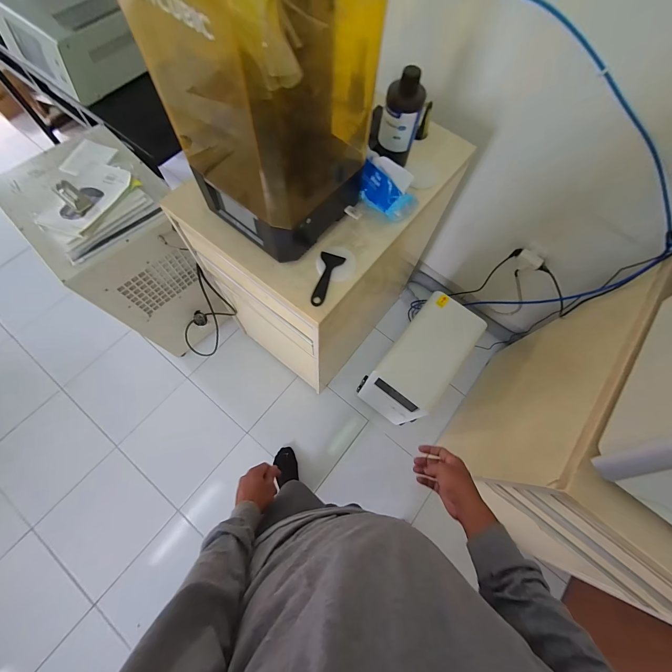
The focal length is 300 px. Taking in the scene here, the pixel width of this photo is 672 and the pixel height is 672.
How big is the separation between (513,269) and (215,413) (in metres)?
1.433

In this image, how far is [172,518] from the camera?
4.104ft

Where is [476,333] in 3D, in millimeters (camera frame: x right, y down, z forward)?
(473, -8, 1021)

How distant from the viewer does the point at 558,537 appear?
785mm

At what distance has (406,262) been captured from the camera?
56.64 inches

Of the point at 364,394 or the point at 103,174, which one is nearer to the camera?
the point at 103,174

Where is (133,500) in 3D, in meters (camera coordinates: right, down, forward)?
(-0.838, 0.681, 1.259)

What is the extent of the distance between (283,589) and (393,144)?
85.9 cm

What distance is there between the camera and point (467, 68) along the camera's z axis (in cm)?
88.3

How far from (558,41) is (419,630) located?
1148mm

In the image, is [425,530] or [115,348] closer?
[425,530]

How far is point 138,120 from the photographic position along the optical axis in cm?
109.8

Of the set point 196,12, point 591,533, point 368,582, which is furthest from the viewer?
point 591,533

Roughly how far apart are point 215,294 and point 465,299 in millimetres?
1170

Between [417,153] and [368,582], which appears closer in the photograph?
[368,582]

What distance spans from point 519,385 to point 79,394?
6.140 ft

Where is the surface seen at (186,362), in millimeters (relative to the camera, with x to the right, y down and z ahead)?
(-703, 123, 1433)

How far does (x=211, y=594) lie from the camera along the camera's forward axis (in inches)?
14.28

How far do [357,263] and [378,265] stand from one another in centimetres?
82.3

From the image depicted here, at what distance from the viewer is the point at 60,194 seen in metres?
0.836

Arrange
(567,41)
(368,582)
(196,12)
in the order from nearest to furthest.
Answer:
(368,582)
(196,12)
(567,41)

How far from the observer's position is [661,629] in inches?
29.64

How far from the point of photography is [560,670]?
1.103ft
